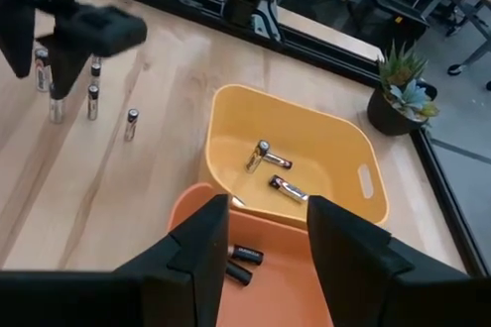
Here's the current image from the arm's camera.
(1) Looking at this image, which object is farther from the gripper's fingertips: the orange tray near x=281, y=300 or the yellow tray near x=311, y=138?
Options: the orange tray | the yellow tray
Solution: the yellow tray
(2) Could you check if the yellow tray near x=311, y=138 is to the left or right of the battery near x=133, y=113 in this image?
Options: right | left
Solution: right
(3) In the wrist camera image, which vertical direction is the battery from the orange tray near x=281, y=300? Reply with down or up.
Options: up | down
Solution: up
